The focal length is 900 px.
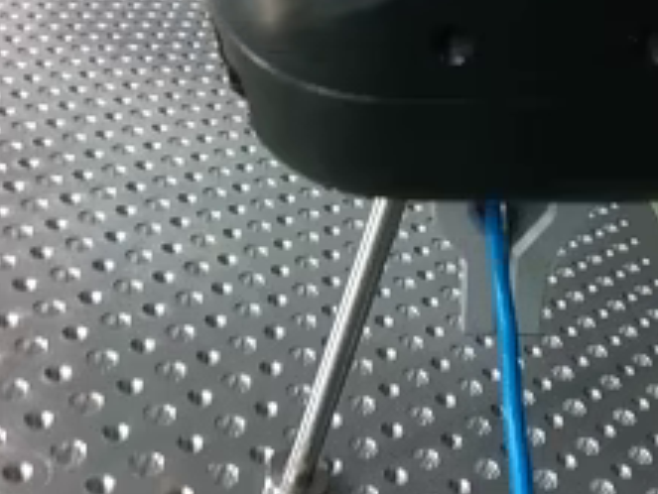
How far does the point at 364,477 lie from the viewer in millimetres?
263

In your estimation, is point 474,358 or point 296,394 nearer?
point 296,394

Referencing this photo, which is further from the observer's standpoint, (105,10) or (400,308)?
(105,10)

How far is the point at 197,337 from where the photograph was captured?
0.986 feet

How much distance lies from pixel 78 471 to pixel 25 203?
0.137 meters

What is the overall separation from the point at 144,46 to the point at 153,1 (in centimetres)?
8.2

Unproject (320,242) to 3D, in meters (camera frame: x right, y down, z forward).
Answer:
(-0.004, -0.002, 0.374)

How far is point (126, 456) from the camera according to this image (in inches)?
9.83

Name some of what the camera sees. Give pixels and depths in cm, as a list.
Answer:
- upright post [340,337]: 22.5 cm

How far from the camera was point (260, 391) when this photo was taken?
285 mm

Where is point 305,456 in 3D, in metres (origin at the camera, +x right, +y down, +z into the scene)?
(-0.006, 0.056, 0.243)

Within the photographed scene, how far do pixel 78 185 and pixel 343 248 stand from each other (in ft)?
0.345

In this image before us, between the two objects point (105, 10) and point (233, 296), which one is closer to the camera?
point (233, 296)

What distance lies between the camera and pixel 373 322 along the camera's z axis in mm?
332

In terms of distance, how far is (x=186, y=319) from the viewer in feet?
1.009

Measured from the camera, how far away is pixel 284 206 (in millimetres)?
392

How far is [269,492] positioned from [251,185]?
178mm

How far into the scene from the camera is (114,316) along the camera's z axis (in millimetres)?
301
